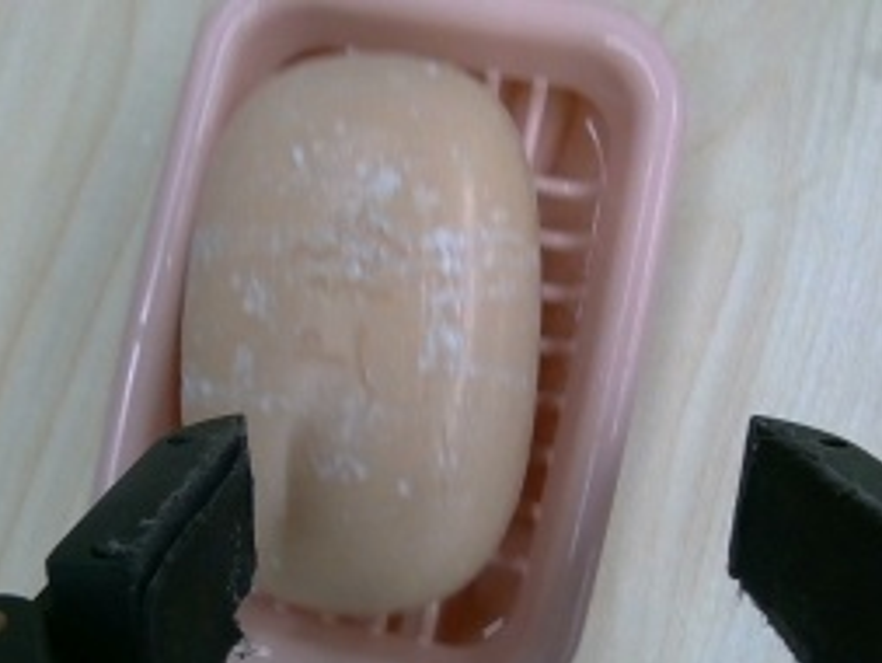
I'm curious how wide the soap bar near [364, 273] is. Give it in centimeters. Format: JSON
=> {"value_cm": 5.5}
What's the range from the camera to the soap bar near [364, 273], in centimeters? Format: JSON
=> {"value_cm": 11.2}
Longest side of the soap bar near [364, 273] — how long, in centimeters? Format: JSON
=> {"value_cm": 8.8}
